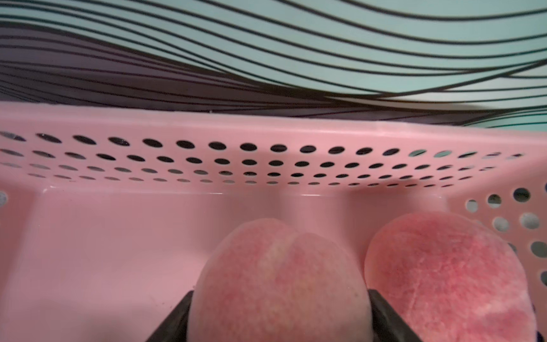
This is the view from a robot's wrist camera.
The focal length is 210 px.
The range from the camera to the basket at pixel 277,129 is 0.09 m.
Looking through the camera, the point at 436,321 is about 0.09 m away.
The vector from the basket at pixel 277,129 to the point at 436,321 has a length of 0.11 m.
A straight line from the point at 202,198 to the point at 155,69 would be 0.08 m long.
From the lens, the point at 451,6 is about 0.09 m away.
Depth-wise, of the point at 202,198 and the point at 205,331, the nearer is the point at 205,331.
